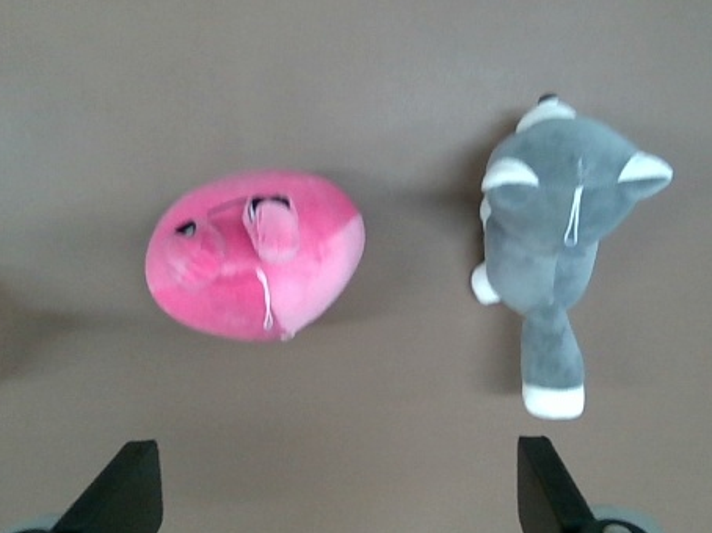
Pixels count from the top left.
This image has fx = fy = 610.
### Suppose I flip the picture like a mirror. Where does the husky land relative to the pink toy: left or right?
left

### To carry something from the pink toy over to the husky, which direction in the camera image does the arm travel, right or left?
right

